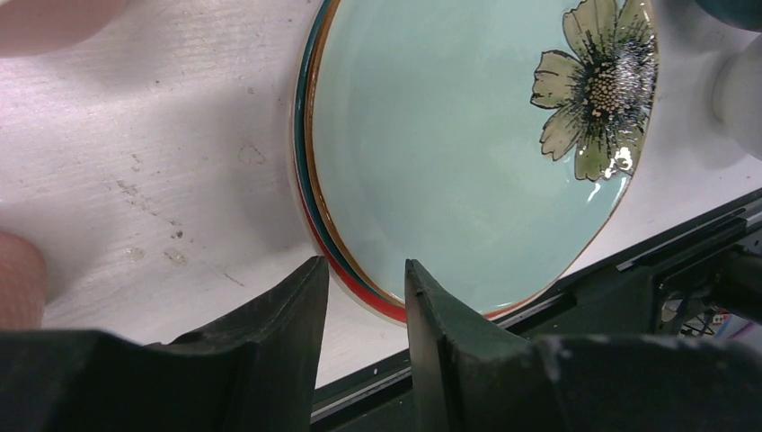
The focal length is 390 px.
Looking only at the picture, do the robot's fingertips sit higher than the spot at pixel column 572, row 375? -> yes
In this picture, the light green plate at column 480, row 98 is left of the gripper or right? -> right
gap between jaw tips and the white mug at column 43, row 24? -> 146mm
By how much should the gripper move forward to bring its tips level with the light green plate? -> 88mm
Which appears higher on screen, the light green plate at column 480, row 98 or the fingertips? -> the light green plate at column 480, row 98
